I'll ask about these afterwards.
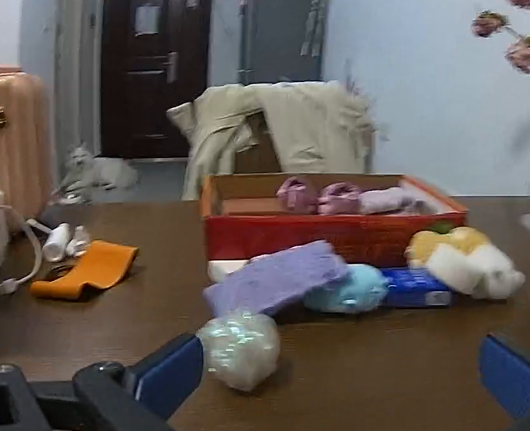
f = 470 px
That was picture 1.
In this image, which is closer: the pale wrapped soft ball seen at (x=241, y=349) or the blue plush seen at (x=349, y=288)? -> the pale wrapped soft ball
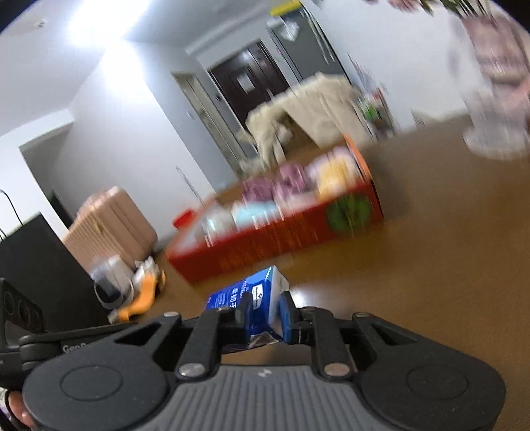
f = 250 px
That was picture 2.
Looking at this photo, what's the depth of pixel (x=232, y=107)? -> 168.1 in
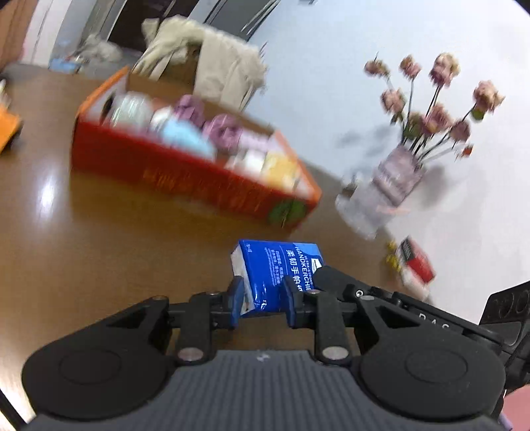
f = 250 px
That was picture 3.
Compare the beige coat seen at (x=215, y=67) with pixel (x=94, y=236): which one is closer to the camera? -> pixel (x=94, y=236)
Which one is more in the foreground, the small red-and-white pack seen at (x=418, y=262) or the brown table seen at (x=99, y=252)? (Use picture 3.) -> the brown table
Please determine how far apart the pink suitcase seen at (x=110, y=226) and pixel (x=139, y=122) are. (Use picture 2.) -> 101.9 in
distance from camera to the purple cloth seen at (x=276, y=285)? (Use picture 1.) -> 17.7 in
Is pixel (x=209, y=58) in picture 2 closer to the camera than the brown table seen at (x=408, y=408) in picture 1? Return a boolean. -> false
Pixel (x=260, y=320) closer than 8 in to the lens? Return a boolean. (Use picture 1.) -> false
